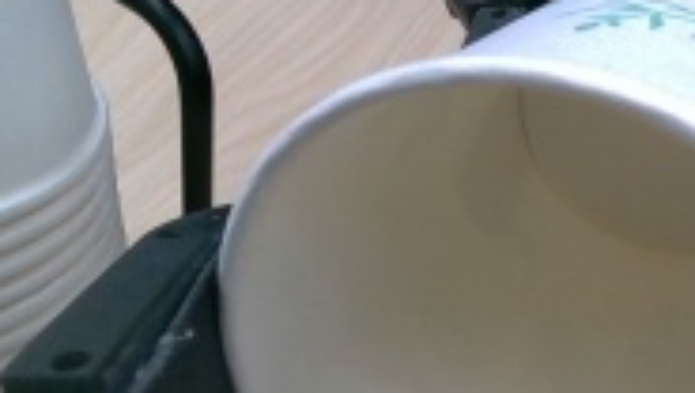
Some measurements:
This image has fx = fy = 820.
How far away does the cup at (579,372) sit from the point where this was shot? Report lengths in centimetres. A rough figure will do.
Around 10 cm.
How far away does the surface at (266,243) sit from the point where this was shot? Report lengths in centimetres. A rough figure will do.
Around 8 cm.
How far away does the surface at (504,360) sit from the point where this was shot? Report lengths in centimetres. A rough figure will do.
Around 10 cm.
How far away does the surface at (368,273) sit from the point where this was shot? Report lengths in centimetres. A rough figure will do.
Around 9 cm.
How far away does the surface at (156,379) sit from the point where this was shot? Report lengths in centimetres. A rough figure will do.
Around 7 cm.
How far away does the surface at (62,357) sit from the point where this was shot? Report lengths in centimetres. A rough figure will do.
Around 7 cm.
